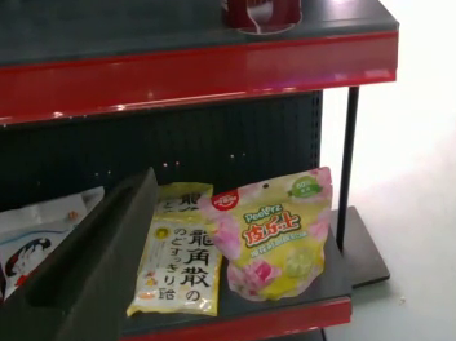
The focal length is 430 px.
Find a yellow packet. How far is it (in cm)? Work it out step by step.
Position in the image: (268, 217)
Endpoints: (222, 252), (328, 226)
Apparent size = sqrt((328 - 222)**2 + (252 - 226)**2) = 109 px
Real size ~ 15.0 cm
Depth = focal length * real size / apparent size = 430 * 15.0 / 109 = 59.2 cm
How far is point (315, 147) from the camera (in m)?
0.83
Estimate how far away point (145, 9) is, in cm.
37.2
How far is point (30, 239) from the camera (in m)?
0.67
